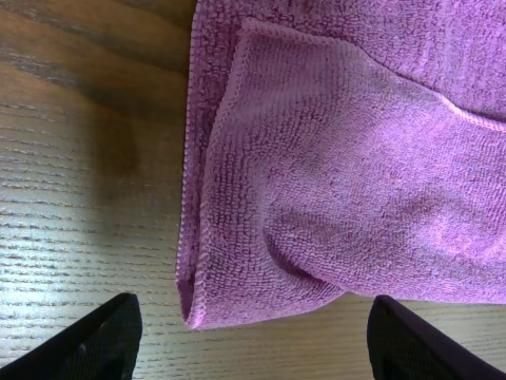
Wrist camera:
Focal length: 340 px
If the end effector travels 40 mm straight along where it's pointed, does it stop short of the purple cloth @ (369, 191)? Yes
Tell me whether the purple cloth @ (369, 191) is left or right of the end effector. Right
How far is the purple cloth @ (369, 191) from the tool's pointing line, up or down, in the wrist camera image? Up by 6 mm
